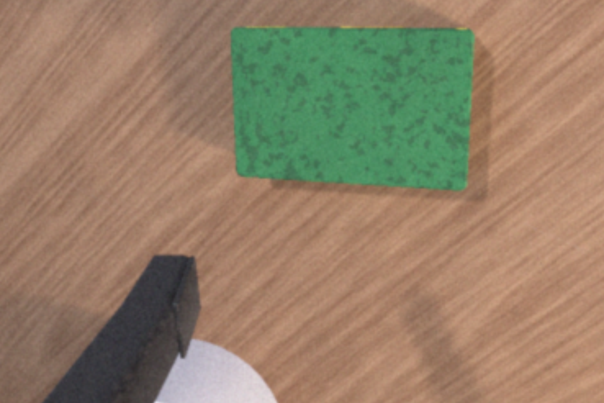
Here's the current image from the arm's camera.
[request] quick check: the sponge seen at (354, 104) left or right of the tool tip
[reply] For the sponge seen at (354, 104), it's left.
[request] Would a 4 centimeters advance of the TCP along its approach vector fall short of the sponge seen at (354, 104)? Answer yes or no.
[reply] yes
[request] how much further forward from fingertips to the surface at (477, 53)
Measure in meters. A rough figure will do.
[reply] Close to 0.12 meters.
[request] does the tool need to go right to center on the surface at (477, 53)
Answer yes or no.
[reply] yes
